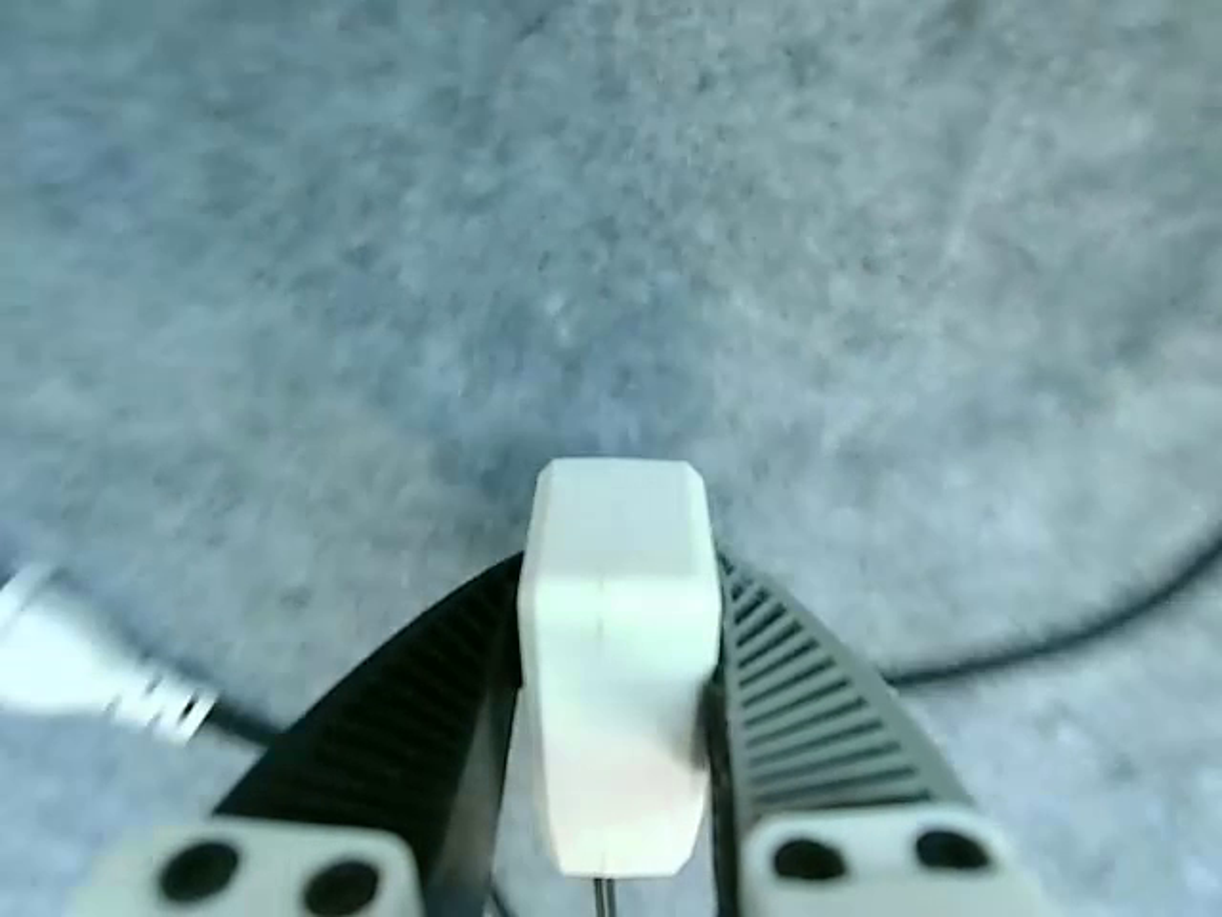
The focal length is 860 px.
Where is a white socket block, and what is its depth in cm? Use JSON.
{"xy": [617, 705], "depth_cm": 11.0}
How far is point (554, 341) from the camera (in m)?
0.123
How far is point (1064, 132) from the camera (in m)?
0.107
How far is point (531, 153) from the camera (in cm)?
11.0
